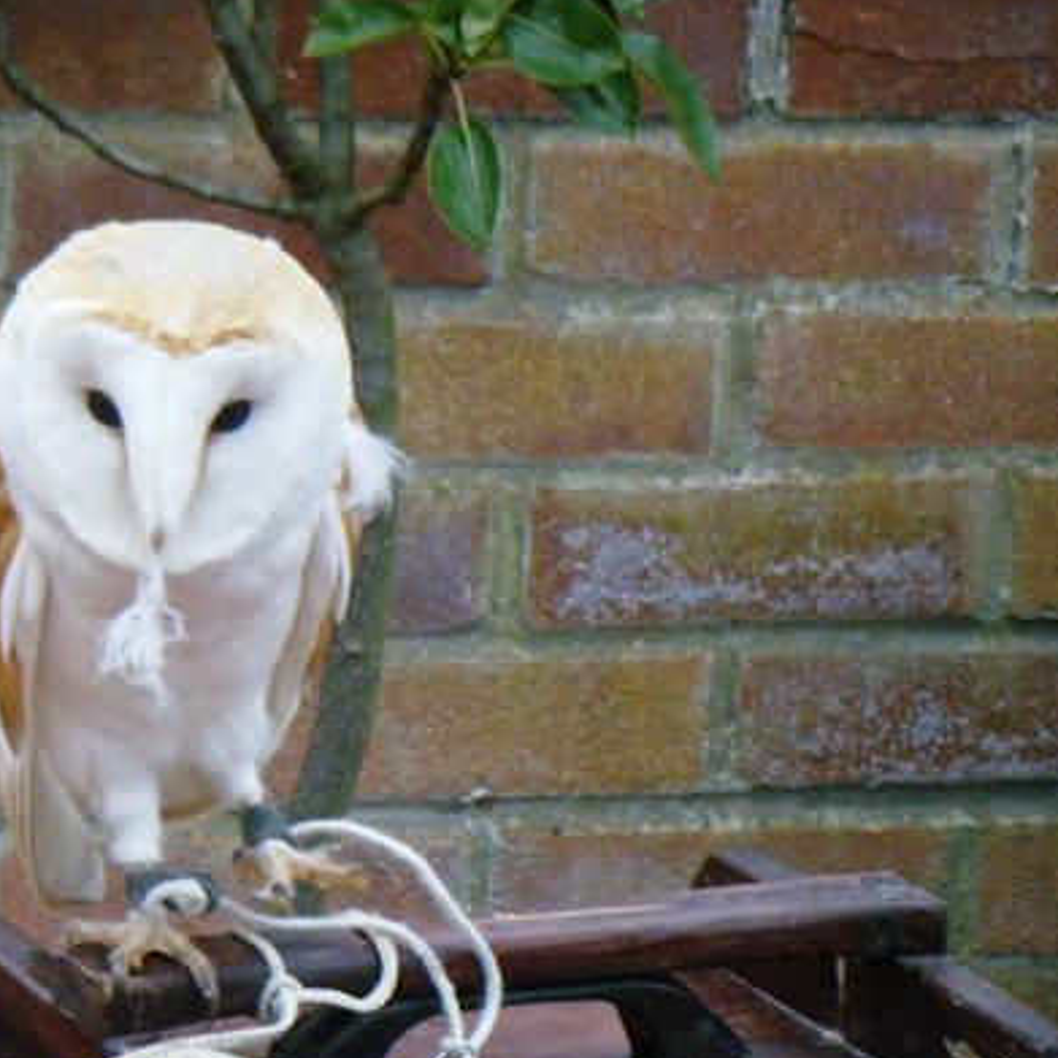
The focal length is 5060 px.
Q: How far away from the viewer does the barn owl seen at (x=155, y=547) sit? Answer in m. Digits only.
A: 1.98
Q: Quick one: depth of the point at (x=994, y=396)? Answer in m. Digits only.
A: 2.67
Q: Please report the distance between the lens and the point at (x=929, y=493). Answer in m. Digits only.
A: 2.66
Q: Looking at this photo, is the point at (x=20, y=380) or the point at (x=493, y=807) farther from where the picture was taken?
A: point at (x=493, y=807)
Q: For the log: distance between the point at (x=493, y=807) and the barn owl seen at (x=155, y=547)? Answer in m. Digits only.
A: 0.71
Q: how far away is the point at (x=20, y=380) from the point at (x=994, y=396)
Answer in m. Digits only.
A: 0.82
